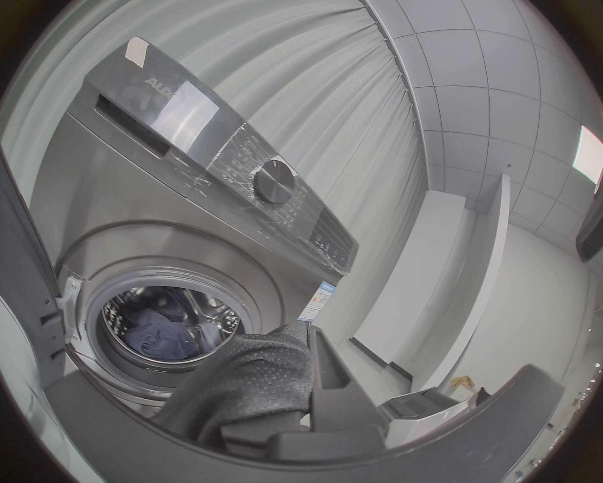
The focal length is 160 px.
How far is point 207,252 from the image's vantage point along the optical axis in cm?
21.0

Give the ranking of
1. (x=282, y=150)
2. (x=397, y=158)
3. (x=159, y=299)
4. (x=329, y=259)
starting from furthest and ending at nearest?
(x=397, y=158) > (x=282, y=150) > (x=159, y=299) > (x=329, y=259)

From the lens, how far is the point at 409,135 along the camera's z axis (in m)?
1.497

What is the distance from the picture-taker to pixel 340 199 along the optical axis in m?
1.016

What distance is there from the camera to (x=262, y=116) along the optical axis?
0.590m

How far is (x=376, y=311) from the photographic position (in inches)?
84.63

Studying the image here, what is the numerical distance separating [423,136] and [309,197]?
8.619 ft

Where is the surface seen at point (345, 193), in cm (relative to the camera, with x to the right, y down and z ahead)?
(29.7, -31.0, 103.5)

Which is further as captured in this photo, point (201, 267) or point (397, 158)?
point (397, 158)

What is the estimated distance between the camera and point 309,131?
2.421 ft

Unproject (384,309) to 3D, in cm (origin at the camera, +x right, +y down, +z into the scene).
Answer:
(121.6, 99.7, 211.0)

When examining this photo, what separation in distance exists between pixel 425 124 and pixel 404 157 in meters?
0.834

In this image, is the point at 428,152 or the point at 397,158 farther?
the point at 428,152

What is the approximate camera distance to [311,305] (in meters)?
0.373

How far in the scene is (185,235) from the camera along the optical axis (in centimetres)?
18.5

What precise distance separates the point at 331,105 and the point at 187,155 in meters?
0.972

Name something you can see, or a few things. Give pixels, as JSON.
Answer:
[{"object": "dark garment", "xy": [252, 383]}]

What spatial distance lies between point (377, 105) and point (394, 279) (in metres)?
2.209
